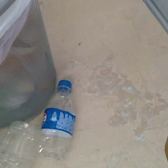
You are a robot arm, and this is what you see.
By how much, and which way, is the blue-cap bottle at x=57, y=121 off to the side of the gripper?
left: 1.0 inches
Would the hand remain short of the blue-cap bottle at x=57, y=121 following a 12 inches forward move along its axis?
nope
